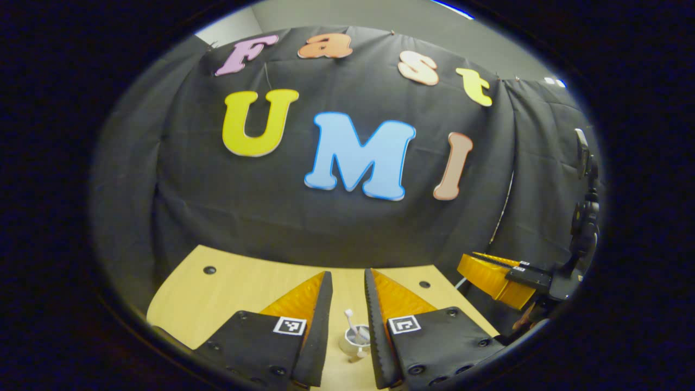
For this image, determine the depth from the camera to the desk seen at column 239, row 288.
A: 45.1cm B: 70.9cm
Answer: A
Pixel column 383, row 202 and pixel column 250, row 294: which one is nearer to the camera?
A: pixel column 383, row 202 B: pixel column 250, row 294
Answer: B
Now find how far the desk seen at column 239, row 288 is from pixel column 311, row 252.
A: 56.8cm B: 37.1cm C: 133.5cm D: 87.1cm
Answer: B
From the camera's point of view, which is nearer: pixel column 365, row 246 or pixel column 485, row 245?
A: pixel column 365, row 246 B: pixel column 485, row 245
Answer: A
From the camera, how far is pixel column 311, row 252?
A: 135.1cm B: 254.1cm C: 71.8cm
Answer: C
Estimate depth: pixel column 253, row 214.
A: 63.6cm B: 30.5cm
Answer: A
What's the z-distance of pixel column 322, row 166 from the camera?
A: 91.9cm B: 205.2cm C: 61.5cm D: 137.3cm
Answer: C
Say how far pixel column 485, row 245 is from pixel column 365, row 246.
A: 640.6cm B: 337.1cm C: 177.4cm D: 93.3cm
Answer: D
